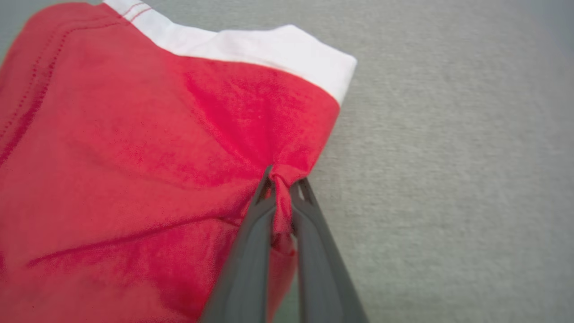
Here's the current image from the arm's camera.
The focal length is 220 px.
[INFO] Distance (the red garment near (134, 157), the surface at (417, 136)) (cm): 16.4
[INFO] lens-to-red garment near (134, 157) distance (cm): 11.8
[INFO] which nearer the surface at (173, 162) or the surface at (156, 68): surface at (173, 162)
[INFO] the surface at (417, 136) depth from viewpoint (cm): 13.1
